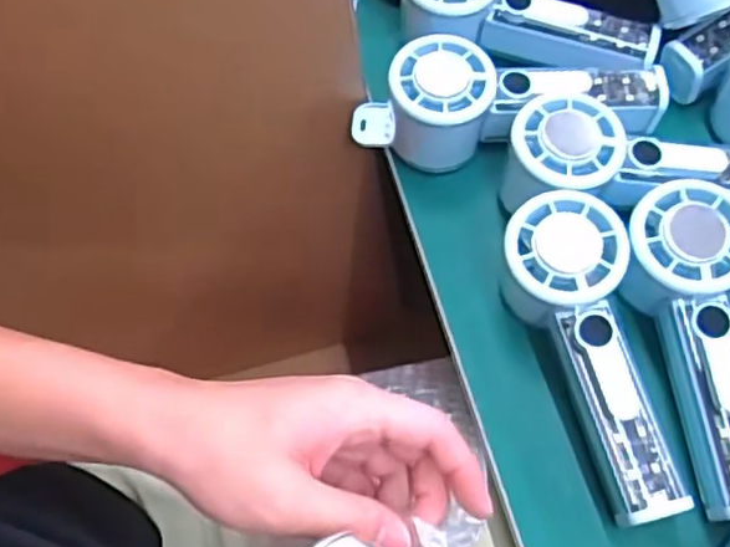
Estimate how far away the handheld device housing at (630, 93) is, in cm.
43.4
